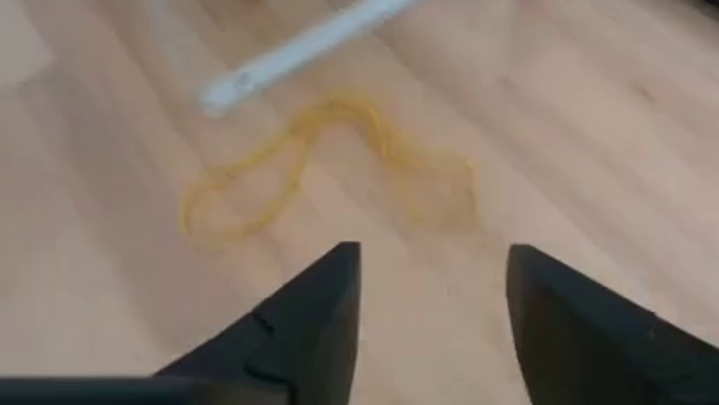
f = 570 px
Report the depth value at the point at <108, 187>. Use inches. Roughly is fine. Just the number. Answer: 9
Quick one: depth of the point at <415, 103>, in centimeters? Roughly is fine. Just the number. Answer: 24
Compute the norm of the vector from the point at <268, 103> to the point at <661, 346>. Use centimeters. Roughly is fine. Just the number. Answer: 20
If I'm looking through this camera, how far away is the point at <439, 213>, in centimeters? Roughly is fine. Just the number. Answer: 21
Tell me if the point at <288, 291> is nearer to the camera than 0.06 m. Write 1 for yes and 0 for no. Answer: 0
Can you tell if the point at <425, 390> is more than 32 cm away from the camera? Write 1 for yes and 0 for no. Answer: 0
